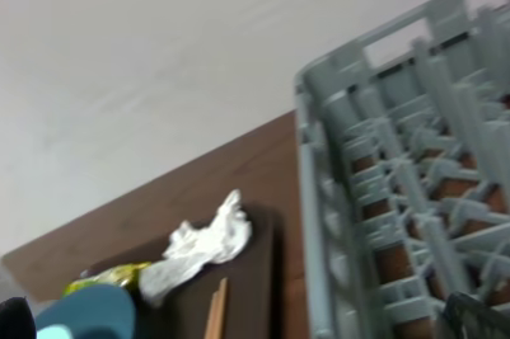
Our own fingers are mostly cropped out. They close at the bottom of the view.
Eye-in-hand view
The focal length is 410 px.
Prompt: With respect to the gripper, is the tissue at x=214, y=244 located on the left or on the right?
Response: Left

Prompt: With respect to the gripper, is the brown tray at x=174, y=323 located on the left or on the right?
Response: Left

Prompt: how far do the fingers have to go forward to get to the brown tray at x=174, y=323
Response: Roughly 21.6 cm

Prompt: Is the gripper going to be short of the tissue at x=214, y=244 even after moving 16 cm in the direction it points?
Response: Yes

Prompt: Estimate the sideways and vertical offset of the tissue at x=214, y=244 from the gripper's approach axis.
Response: Left 1.6 cm; down 15.2 cm

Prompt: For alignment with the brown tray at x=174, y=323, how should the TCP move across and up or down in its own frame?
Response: Left 5.1 cm; down 20.3 cm

